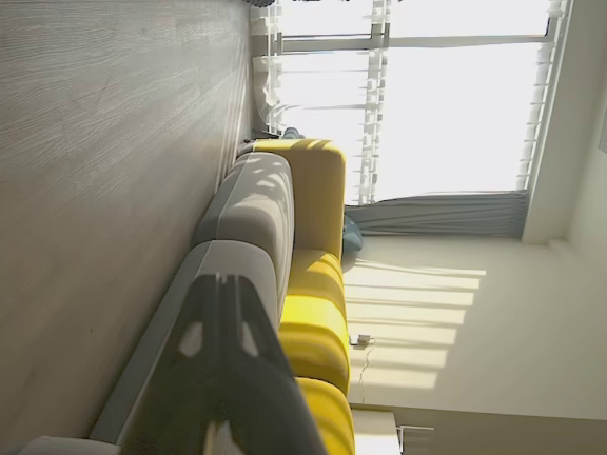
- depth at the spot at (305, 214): 3.2 m
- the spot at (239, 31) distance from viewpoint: 3.3 m
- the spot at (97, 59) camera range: 1.1 m
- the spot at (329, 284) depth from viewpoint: 2.9 m
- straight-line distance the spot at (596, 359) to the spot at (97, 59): 3.1 m
